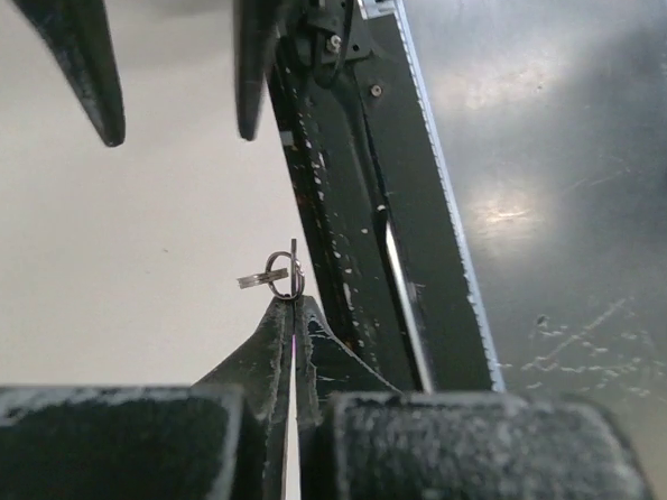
Q: Does the camera see point 139,234 at a greater distance than point 586,128?
A: No
Q: Does the camera see point 186,264 at a greater distance than point 638,146?
A: No
Q: Does the camera see point 363,29 at a greater distance than point 12,335?
A: Yes
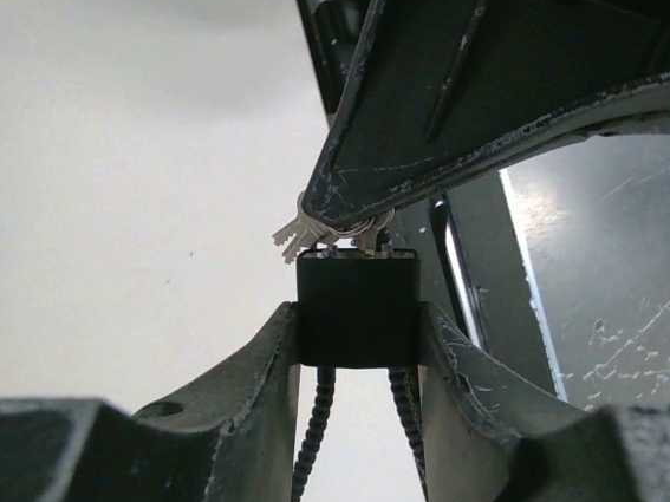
Q: Does the camera see point 370,295 at a greater distance than point 208,129?
A: No
Q: Does the camera see point 475,156 at a greater distance than point 43,34?
A: No
Q: Does the camera see point 255,317 at a greater distance than point 639,378?
A: No
